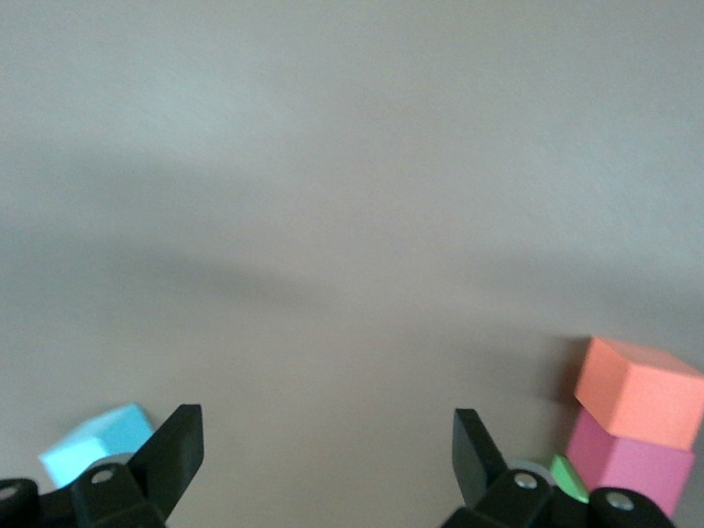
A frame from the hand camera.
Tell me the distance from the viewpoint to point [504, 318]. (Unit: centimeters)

Roughly 37.3 cm from the viewpoint.

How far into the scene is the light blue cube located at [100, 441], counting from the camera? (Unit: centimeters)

About 36.9 cm.

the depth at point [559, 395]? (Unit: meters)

Approximately 0.384 m.

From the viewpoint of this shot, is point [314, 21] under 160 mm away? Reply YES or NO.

NO

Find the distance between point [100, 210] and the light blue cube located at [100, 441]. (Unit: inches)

Looks like 8.1 in.

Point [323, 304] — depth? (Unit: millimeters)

Roughly 385 mm from the viewpoint.

